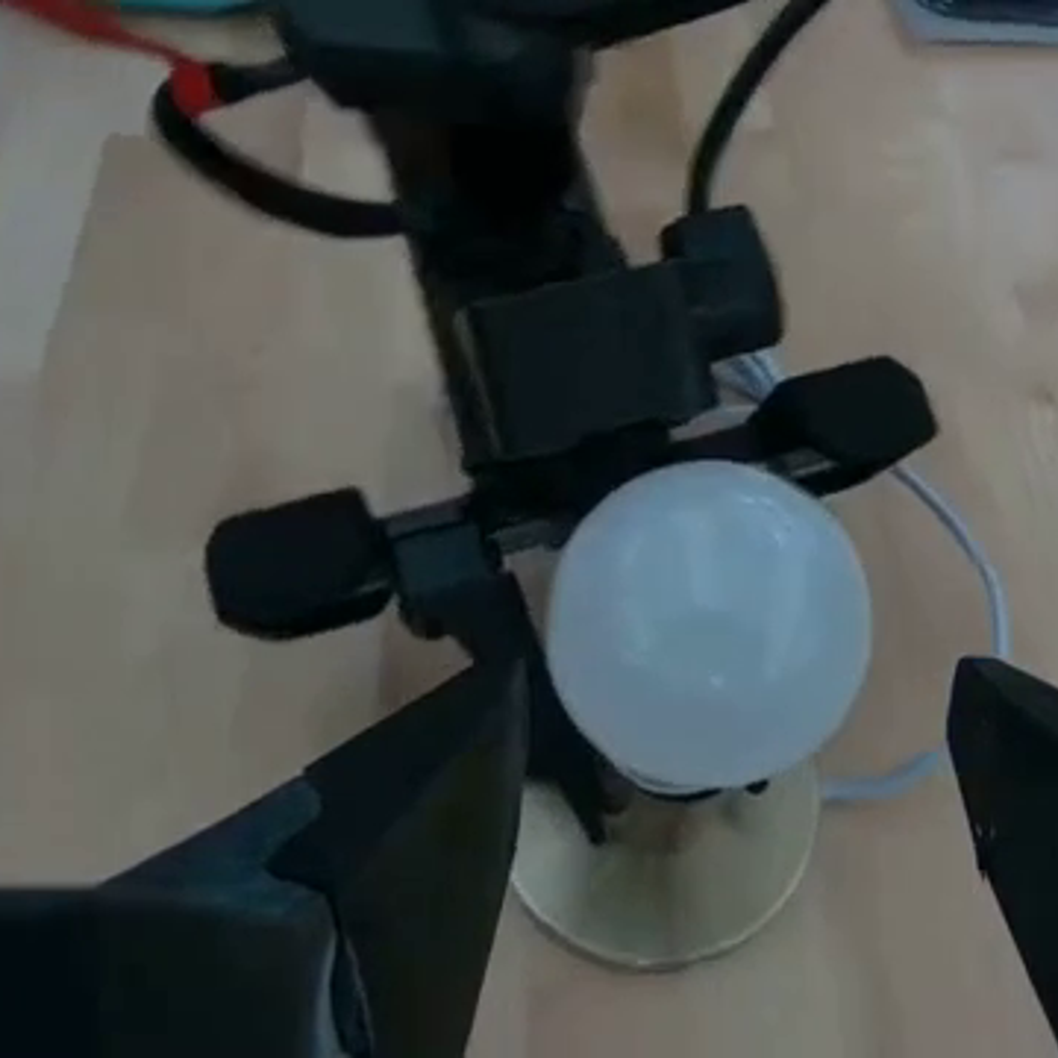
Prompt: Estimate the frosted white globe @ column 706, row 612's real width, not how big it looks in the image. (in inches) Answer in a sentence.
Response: From the image, the width of the frosted white globe @ column 706, row 612 is estimated at 2.2 inches.

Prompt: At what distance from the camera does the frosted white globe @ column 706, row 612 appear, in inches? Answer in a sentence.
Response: The image puts the frosted white globe @ column 706, row 612 at a depth of 6.3 inches.

